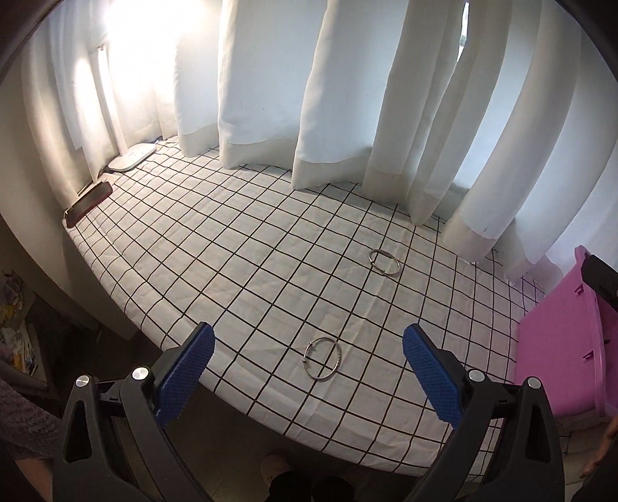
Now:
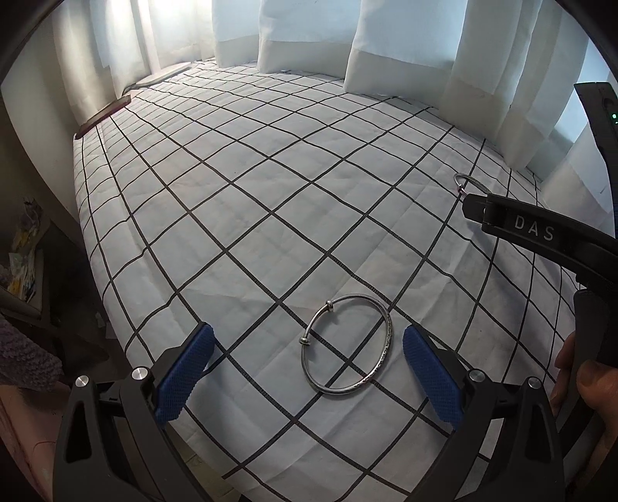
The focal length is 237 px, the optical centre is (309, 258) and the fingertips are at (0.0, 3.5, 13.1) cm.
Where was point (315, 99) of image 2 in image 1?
[273, 204]
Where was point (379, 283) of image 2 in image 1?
[330, 329]
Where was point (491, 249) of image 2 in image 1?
[391, 296]
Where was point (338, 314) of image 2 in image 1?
[315, 346]
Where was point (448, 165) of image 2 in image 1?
[365, 245]
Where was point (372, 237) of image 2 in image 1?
[323, 308]
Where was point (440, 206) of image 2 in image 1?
[358, 280]
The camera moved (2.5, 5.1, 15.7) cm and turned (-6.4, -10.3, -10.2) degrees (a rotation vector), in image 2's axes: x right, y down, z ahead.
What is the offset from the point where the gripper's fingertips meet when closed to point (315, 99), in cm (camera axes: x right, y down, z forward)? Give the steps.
Same point in image 1: (273, 204)
Lens distortion: too large to triangulate
Depth ≈ 24.3 cm
Right of the camera ≈ 0.8 cm
Down from the camera ≈ -19.4 cm
Offset = (right, down, depth) - fingertips = (0.8, -19.4, 24.3) - (0.0, 3.5, 13.1) = (0.8, -22.9, 11.2) cm
Between the fingers? no
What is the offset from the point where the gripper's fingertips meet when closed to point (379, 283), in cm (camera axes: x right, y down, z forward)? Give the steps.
Same point in image 1: (330, 329)
Lens distortion: too large to triangulate
Depth ≈ 12.7 cm
Right of the camera ≈ 3.9 cm
Down from the camera ≈ 1.4 cm
Offset = (right, down, depth) - fingertips = (3.9, 1.4, 12.7) - (0.0, 3.5, 13.1) = (3.9, -2.1, -0.4) cm
Between the fingers? no
